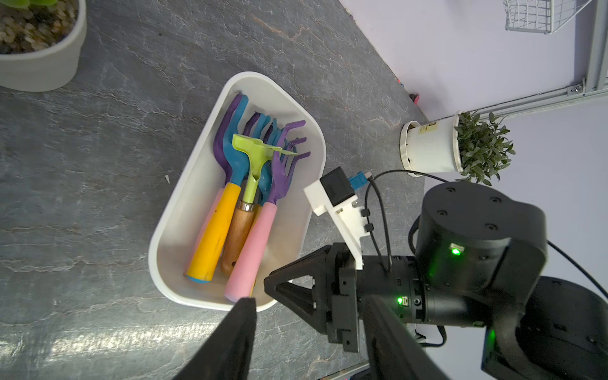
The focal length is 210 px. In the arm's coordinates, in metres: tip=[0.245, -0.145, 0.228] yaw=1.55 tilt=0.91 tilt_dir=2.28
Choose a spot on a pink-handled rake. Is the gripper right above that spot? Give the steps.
Pink-handled rake: pixel (253, 250)
Spot straight below the gripper: (306, 307)
Offset right in the picture ≈ 0.056 m (as if seen from straight overhead; perspective puts the point's pixel left of the landing spot)
Offset up in the picture ≈ -0.003 m
Picture right, in the arm's axes = (cos(yaw), sin(yaw)) = (cos(1.55), sin(1.55)) = (0.021, 1.000)
Picture up, in the arm's axes = (-sin(yaw), cos(yaw)) = (-1.000, 0.021)
Move = offset right · picture right + offset up · picture up = 0.056 · (0.021, 1.000) + (-0.003) · (-1.000, 0.021) = (0.004, 0.056) m
Target = tip + move = (0.245, -0.145) + (0.004, 0.056) = (0.249, -0.089) m
Length of the move = √(0.004² + 0.056²) = 0.056 m
Lined up (within 0.02 m)? 0.056 ≥ 0.02, so no
